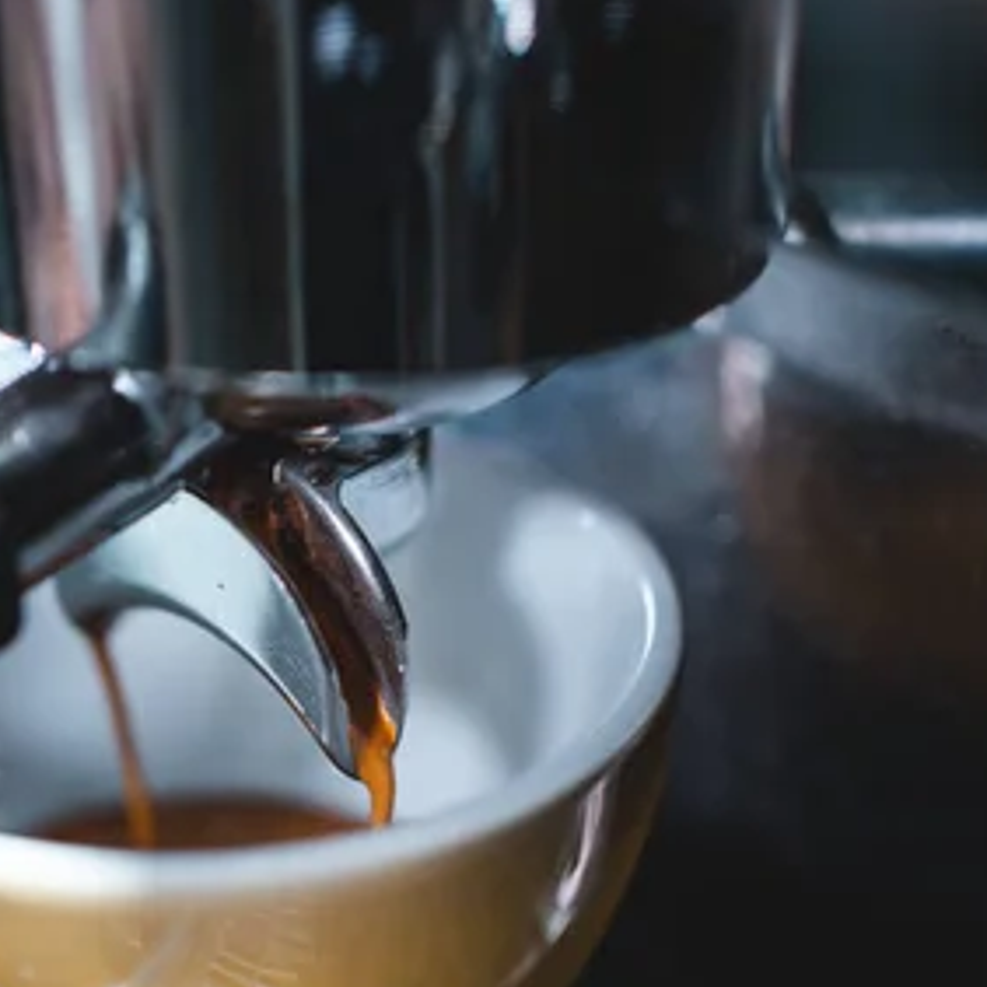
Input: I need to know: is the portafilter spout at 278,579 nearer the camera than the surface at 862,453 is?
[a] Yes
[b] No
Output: [a] Yes
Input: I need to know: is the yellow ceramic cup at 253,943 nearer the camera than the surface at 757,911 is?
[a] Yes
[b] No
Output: [a] Yes
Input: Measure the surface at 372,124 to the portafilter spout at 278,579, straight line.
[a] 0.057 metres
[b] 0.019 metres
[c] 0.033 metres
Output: [a] 0.057 metres
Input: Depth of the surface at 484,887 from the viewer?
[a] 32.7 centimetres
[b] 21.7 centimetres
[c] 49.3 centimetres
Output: [a] 32.7 centimetres
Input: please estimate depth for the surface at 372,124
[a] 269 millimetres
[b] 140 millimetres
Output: [a] 269 millimetres
